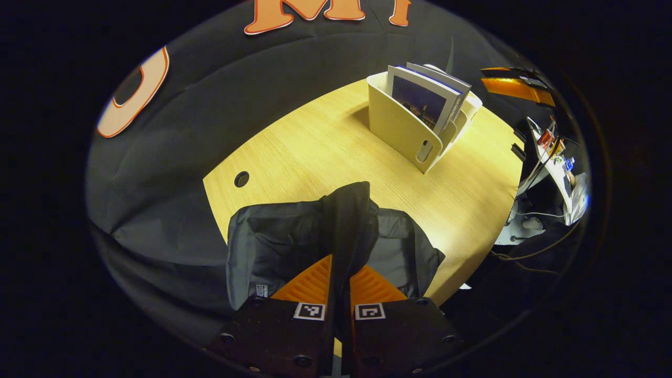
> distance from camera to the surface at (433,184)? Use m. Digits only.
0.378
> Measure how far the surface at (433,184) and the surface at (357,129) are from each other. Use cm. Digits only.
28.4
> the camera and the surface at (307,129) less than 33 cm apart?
no
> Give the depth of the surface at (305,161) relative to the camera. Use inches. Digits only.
17.7
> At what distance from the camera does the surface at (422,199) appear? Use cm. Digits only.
36.7
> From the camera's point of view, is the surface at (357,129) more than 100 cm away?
no
